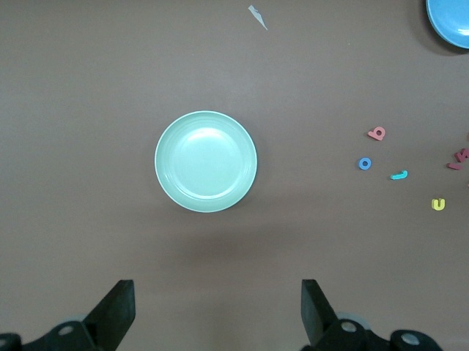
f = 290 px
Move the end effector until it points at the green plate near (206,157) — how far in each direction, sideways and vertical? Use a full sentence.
The sideways and vertical offset from the gripper's axis to the green plate near (206,157) is 5.1 centimetres left and 6.9 centimetres up.
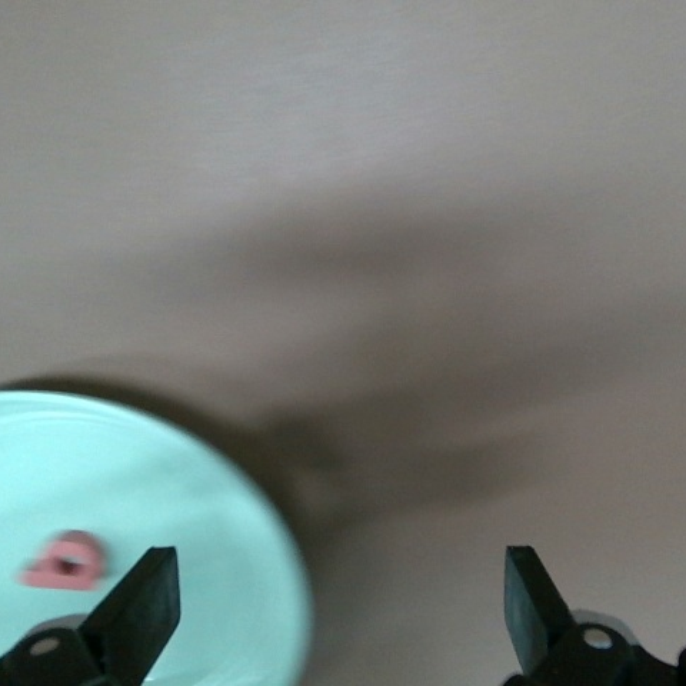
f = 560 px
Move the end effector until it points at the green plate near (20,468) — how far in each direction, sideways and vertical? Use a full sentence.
The sideways and vertical offset from the gripper's axis to the green plate near (20,468) is 13.5 centimetres left and 0.9 centimetres up.
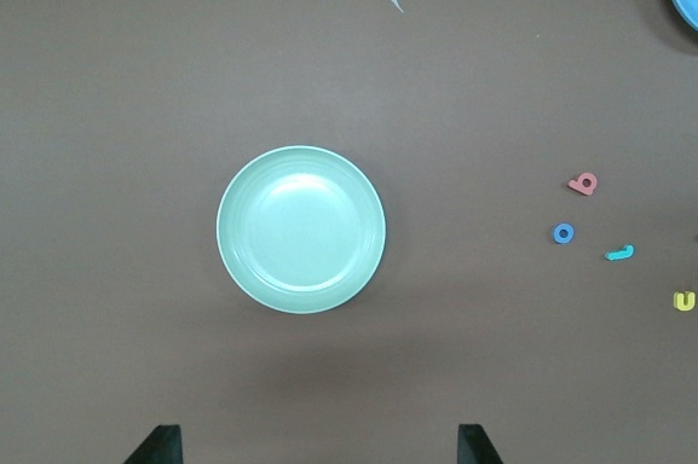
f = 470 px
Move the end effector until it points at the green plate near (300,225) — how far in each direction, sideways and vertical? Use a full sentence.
The sideways and vertical offset from the gripper's axis to the green plate near (300,225) is 5.1 centimetres left and 6.6 centimetres up.
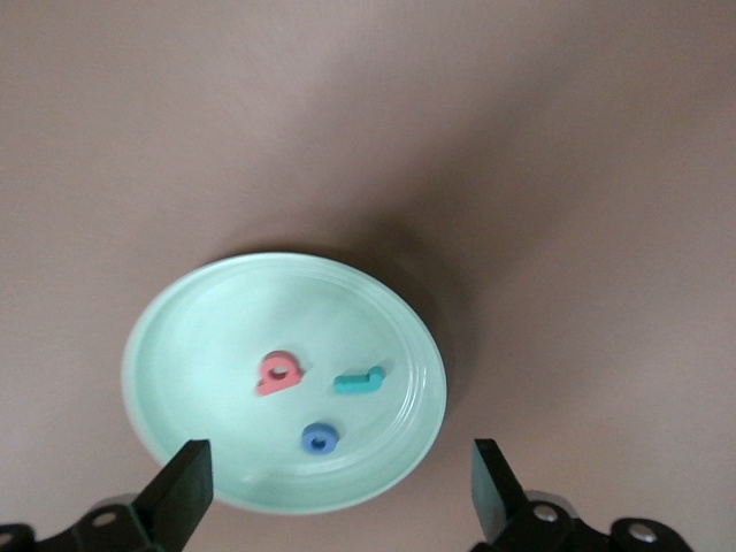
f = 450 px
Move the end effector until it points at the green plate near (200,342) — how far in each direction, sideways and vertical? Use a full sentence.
The sideways and vertical offset from the gripper's axis to the green plate near (200,342) is 9.7 centimetres left and 1.4 centimetres up.
